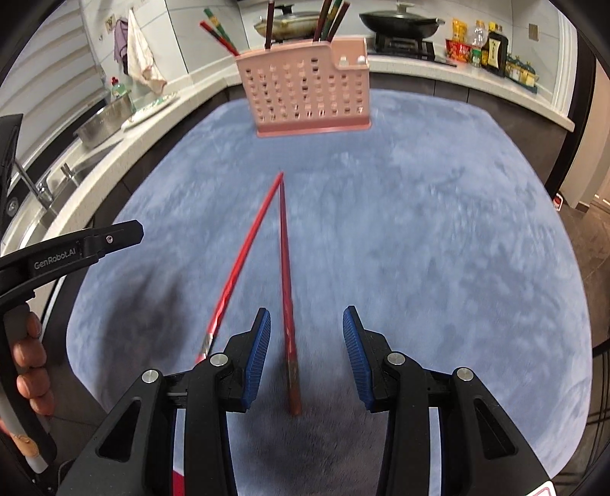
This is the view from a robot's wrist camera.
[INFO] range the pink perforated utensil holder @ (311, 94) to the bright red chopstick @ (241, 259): 10 inches
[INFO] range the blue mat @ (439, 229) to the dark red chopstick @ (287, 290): 6 inches
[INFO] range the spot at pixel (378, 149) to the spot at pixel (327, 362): 10 inches
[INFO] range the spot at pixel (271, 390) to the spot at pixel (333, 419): 2 inches
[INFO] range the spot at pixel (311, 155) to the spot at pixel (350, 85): 5 inches
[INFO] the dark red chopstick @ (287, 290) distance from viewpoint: 7 inches
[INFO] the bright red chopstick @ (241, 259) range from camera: 8 inches
